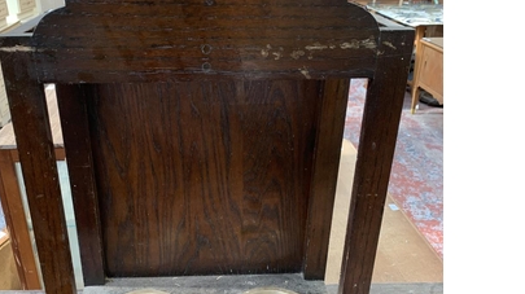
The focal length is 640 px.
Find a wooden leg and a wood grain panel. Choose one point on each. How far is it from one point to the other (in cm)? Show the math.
Wooden leg: pixel (364, 222), depth: about 93.0 cm
Wood grain panel: pixel (205, 31), depth: about 80.8 cm
Offset in the image plane: about 33.8 cm
Depth offset = 93.0 - 80.8 = 12.2 cm
Straight-line distance = sqrt(offset in the image plane^2 + depth offset^2) = sqrt(33.8^2 + 12.2^2) = 35.9 cm
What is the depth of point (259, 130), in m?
1.147
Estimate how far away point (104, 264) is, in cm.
126.2
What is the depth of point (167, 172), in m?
1.183
